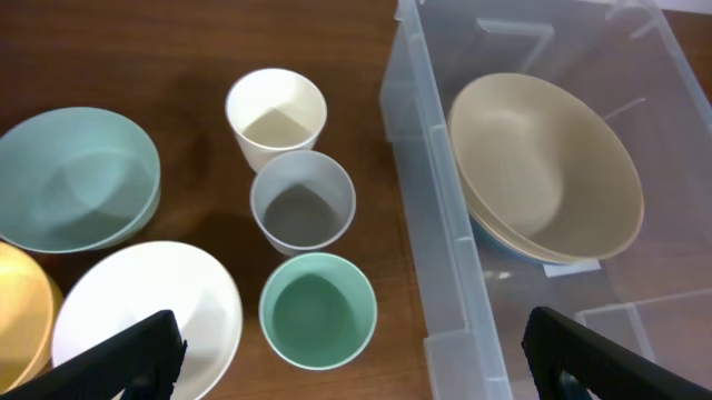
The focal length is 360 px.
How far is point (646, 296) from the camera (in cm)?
40.0
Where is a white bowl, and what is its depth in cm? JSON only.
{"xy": [159, 276], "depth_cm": 28.6}
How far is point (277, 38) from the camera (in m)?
0.417
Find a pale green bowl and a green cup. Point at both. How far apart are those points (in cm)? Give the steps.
Pale green bowl: at (80, 165), depth ≈ 31.6 cm
Green cup: at (317, 300), depth ≈ 31.7 cm
Gap in the image plane ≈ 24.1 cm
Depth gap = 31.7 − 31.6 = 0.1 cm
Distance = √(gap in the image plane² + depth gap²) = √(24.1² + 0.1²) = 24.1 cm
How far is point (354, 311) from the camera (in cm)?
28.7
